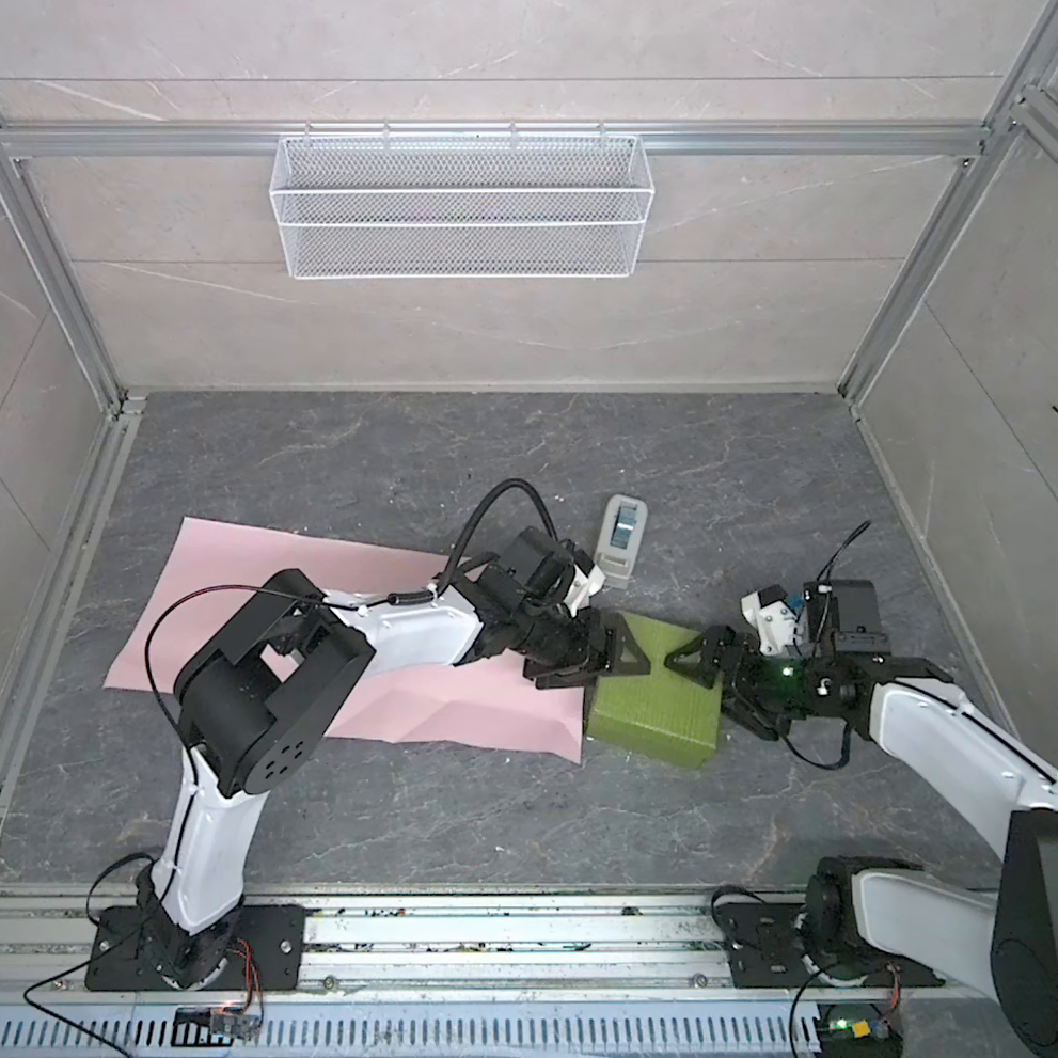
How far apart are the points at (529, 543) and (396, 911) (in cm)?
39.5
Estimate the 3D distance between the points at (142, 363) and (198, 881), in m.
0.844
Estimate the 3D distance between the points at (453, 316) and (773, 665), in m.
0.653
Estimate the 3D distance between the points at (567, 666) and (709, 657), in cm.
14.5
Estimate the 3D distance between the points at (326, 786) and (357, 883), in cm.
10.2
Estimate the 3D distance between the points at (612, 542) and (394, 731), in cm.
36.5
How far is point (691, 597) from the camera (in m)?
1.001
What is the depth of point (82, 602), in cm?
100.0
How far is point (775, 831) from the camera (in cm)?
82.3
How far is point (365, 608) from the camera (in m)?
0.568
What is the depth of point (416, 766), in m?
0.867
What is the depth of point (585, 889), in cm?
80.3
